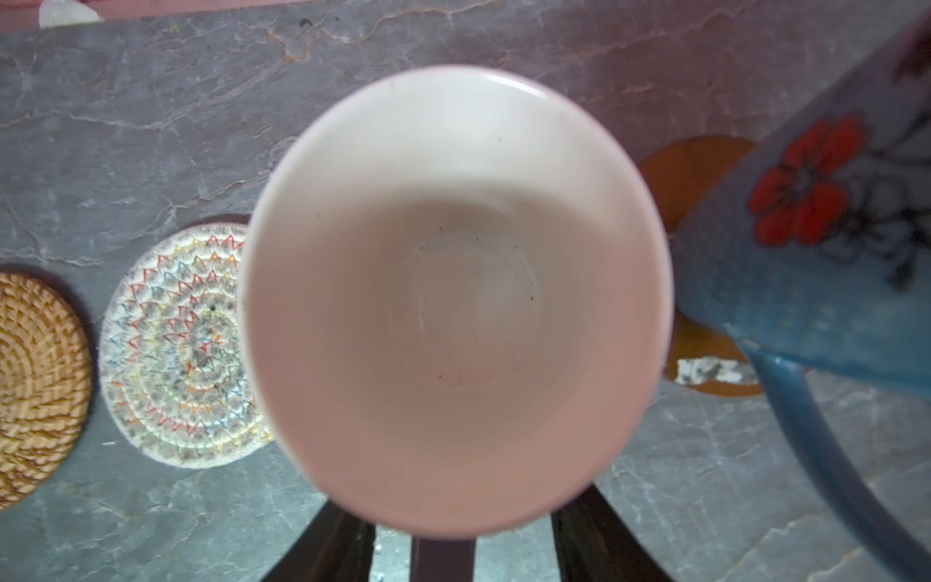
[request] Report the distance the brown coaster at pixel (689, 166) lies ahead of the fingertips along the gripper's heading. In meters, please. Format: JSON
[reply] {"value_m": 0.093}
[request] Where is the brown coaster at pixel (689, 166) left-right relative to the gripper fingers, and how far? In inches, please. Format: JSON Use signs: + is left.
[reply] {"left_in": -4.2}
